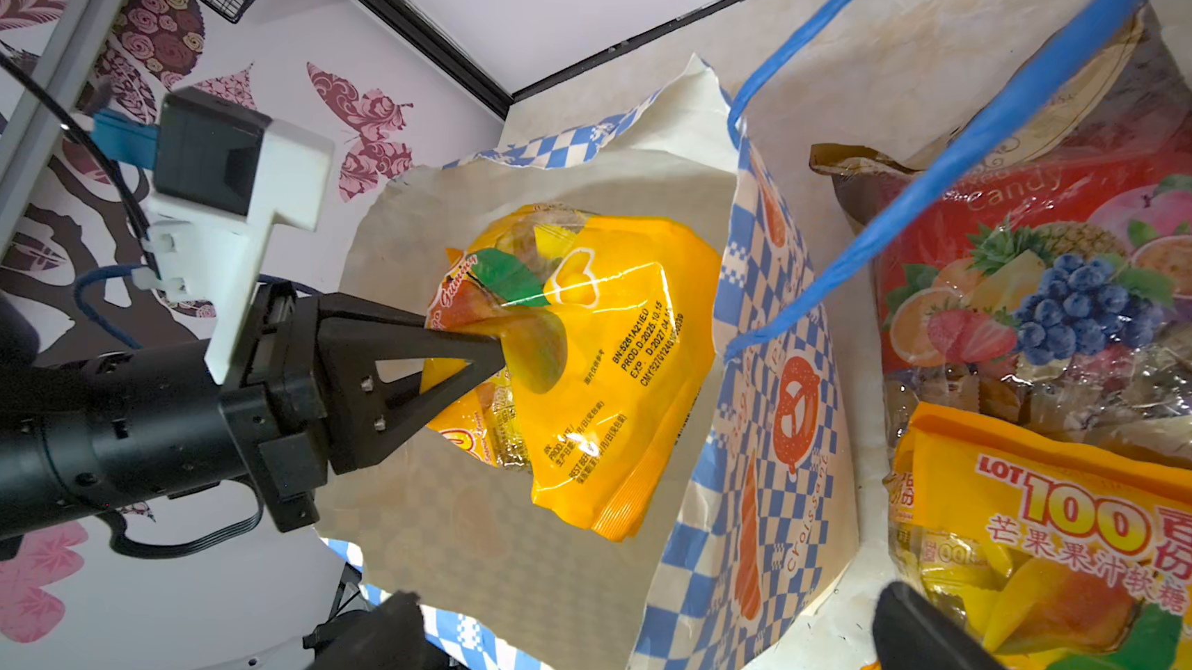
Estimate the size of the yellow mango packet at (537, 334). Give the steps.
Actual span: about 13.5 cm
Edges: (437, 290), (692, 404)
Span in pixels = sqrt((692 - 437)^2 + (404 - 290)^2) = 279 px
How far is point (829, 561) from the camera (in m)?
0.259
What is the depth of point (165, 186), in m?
0.153
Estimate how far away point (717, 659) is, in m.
0.160
